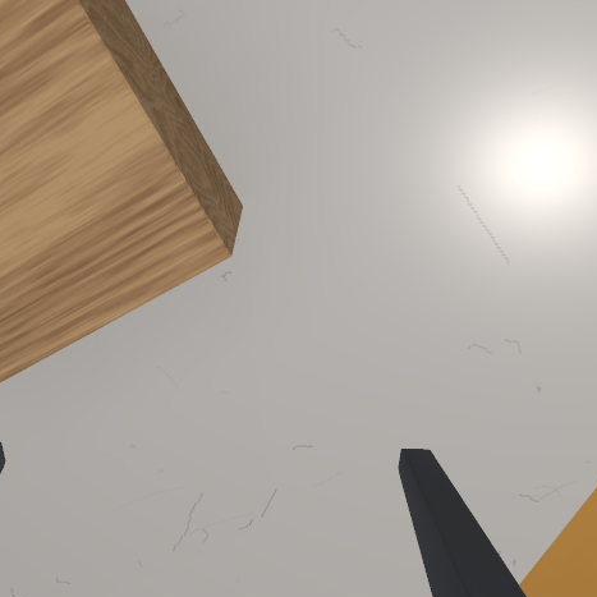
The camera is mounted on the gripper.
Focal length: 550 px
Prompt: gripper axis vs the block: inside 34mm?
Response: nope

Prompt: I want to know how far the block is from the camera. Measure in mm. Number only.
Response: 91

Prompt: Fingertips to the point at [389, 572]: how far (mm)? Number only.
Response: 109

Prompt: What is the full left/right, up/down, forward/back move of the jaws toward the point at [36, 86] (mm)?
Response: left by 24 / up by 64 / forward by 8

